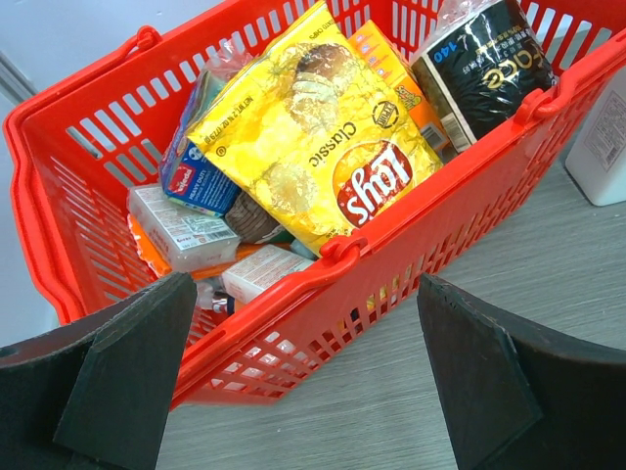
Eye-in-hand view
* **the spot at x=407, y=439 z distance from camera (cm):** 35.5
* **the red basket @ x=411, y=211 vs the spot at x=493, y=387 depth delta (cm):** 12.4
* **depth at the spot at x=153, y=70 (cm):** 36.9
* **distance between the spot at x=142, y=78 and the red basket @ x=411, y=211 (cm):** 30.2
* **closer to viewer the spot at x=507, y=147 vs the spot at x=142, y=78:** spot at x=507, y=147
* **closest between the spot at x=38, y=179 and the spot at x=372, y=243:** spot at x=372, y=243
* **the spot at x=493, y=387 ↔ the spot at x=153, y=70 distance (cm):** 39.4
